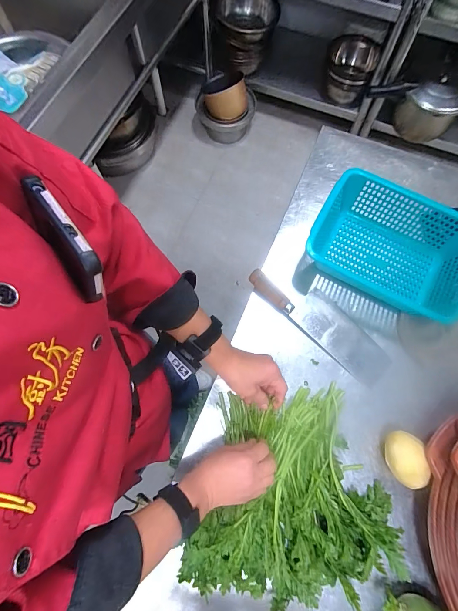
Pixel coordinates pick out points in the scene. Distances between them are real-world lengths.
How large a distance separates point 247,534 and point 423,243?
0.636 m

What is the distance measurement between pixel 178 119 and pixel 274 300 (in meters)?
1.627

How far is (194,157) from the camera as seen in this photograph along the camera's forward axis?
1.776m

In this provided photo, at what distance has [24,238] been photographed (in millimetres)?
196

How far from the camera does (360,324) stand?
61.3 centimetres

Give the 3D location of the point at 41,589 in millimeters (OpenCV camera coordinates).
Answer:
(-158, 240, 256)

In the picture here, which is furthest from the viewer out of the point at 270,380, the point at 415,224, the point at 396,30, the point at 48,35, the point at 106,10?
the point at 396,30

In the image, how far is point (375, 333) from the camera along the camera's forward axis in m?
0.606

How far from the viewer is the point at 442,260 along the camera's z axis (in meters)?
0.611

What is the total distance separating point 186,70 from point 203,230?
895mm

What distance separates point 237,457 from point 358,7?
1.818m

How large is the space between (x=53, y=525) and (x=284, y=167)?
186.4 centimetres

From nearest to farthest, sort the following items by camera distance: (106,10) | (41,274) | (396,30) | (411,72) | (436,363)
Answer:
1. (41,274)
2. (436,363)
3. (106,10)
4. (396,30)
5. (411,72)

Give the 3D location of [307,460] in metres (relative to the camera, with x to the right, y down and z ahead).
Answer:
(0.132, 0.259, 0.496)

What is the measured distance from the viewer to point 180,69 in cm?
174.0

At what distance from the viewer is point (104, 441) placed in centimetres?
28.5

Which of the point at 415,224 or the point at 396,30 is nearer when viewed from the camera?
the point at 415,224

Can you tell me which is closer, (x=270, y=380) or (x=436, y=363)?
(x=270, y=380)

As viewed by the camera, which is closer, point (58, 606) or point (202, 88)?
point (58, 606)

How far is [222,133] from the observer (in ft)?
5.727

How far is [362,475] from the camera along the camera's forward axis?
512 mm

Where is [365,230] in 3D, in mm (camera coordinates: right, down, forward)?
(297, -161, 659)

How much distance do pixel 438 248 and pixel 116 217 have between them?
2.041 ft
